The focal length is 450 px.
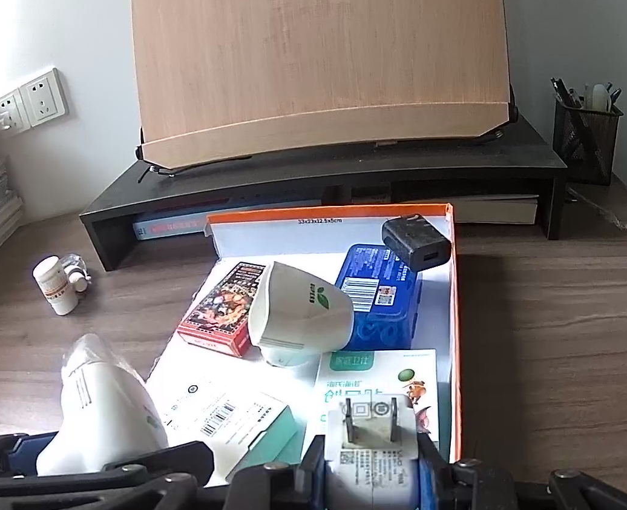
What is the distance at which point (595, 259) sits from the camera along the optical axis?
35.3cm

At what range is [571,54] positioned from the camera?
0.474 meters

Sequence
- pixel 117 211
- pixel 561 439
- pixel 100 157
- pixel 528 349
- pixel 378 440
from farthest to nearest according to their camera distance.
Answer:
pixel 100 157 > pixel 117 211 > pixel 528 349 > pixel 561 439 > pixel 378 440

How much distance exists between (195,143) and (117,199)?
0.340 feet

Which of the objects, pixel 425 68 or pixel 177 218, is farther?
pixel 177 218

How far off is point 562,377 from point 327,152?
300 mm

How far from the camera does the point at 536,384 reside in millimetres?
255

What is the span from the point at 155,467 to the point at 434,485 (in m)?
0.100

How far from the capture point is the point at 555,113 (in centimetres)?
49.1

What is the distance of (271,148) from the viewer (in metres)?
0.443

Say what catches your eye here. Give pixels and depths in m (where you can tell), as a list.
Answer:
- white plug adapter (371, 470): 0.105 m
- bandage carton (384, 382)

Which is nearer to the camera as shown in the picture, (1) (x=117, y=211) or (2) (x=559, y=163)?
(2) (x=559, y=163)

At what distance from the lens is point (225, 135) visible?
0.447 m

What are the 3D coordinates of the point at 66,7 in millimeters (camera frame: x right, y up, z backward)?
(-374, 385, -527)

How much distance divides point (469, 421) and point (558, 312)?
0.128m

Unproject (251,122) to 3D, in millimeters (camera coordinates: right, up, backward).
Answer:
(-64, 134, -438)

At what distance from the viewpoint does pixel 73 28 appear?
21.46 inches

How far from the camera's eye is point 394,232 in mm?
329
